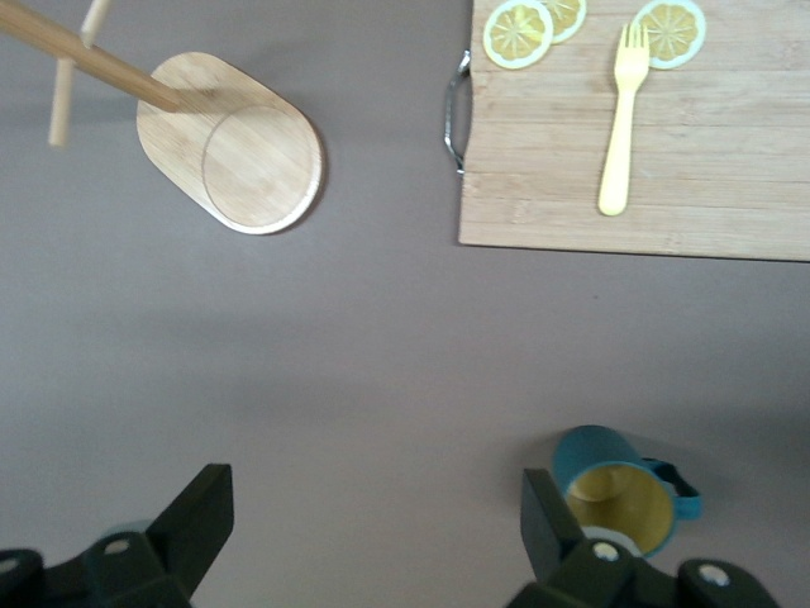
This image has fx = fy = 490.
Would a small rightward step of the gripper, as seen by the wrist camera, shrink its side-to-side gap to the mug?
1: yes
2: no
1

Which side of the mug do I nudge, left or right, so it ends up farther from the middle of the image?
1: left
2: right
1

